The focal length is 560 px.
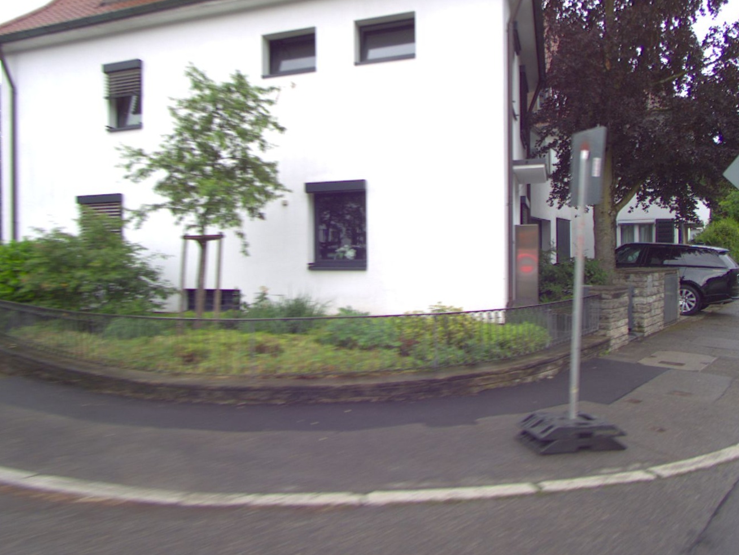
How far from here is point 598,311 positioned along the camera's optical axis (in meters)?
9.47

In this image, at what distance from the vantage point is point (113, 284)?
10078 mm

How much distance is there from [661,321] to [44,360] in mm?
11240

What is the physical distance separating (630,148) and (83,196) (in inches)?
507

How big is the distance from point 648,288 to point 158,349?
9.01 metres

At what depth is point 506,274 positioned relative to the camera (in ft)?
31.7

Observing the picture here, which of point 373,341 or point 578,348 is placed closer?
point 373,341

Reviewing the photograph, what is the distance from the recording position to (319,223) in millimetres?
11875

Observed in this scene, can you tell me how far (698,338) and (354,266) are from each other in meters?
6.53

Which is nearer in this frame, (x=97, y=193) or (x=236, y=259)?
(x=236, y=259)

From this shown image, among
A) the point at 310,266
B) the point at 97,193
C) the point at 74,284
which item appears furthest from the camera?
the point at 97,193

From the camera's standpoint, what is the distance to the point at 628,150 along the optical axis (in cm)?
1394

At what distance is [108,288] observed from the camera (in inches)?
398

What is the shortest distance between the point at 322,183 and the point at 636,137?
7631 mm

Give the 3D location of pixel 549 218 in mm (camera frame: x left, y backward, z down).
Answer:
(-6282, -19786, -2000)

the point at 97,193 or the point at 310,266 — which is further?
the point at 97,193

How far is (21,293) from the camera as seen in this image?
10.2m

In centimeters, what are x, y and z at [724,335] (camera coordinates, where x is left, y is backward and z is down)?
(-685, -1111, 106)

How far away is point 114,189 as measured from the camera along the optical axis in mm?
12215

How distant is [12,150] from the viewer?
1302 centimetres

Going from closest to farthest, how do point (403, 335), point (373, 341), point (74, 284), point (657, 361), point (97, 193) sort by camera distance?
point (373, 341) < point (403, 335) < point (657, 361) < point (74, 284) < point (97, 193)

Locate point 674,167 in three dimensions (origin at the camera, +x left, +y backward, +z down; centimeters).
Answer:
(-763, -1418, -265)

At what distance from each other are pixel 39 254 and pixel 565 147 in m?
13.7
